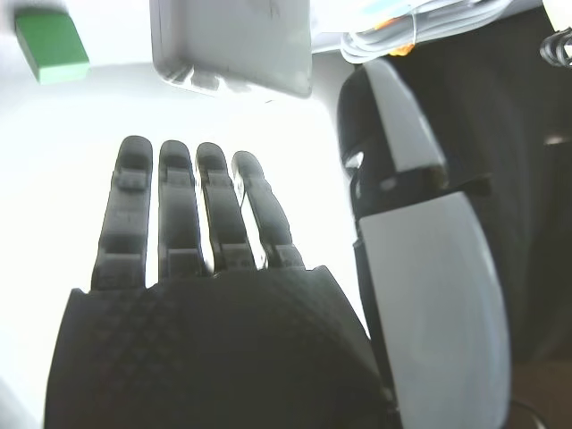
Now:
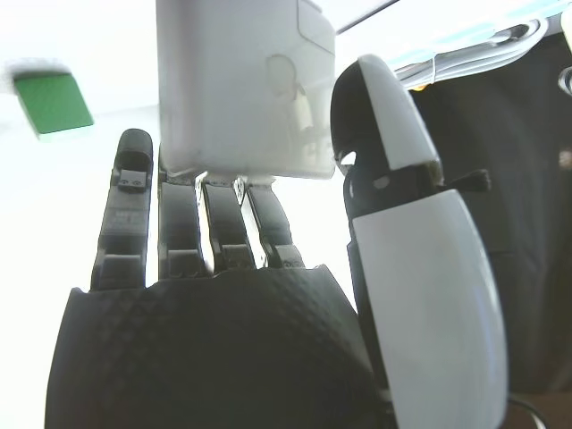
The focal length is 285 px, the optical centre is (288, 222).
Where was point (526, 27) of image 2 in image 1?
out of view
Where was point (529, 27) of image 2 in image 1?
out of view
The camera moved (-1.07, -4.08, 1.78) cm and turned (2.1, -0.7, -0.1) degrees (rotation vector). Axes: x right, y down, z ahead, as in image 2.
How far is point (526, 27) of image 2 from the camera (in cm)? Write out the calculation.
Match in image 1: out of view, so can't triangulate
Estimated depth ≈ 25.7 cm
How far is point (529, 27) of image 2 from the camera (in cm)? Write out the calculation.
Match in image 1: out of view, so can't triangulate
Estimated depth ≈ 25.6 cm
